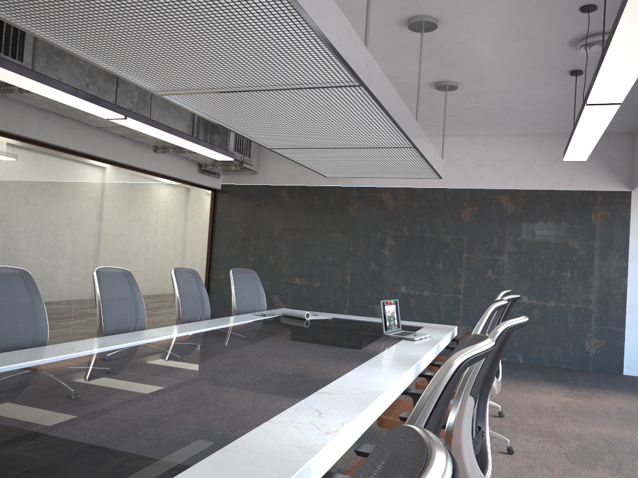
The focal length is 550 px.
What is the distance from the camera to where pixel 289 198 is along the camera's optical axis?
943 cm

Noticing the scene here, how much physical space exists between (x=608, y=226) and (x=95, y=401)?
7.56m

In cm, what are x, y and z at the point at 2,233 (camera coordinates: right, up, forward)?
(-338, 6, 591)

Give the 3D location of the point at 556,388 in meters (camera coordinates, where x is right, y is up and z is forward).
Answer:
(2.75, -1.73, 6.39)

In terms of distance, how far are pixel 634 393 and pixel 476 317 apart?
237cm

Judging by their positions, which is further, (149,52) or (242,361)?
(242,361)

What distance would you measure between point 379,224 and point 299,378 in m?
6.37

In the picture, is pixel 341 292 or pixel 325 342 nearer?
pixel 325 342

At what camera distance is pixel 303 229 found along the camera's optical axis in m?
9.32

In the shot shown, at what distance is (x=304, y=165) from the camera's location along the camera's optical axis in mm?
5834

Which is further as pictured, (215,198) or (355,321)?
(215,198)

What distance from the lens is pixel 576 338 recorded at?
782 cm

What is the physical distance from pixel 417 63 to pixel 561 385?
13.5 ft

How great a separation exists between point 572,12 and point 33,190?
568cm

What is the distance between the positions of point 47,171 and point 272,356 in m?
4.58

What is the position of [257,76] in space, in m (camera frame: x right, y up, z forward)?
(-0.34, 0.90, 3.05)

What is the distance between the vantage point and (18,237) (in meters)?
6.10

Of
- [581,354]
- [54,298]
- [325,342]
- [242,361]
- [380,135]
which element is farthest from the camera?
[581,354]

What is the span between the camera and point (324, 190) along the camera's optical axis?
9230 mm

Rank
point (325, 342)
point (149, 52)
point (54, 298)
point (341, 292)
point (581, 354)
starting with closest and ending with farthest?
point (149, 52), point (325, 342), point (54, 298), point (581, 354), point (341, 292)

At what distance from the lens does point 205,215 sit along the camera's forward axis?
970 centimetres

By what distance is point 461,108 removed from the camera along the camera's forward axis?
23.1 feet

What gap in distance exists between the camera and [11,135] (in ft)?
19.4
